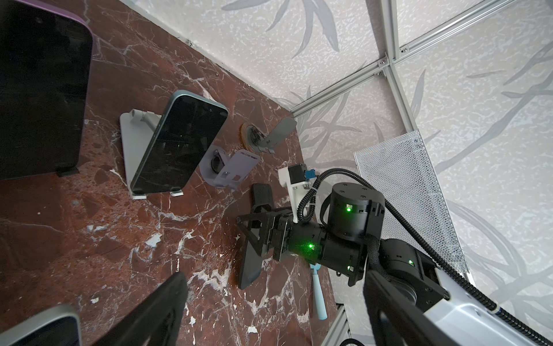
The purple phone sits 21 cm from the gripper's fingertips.
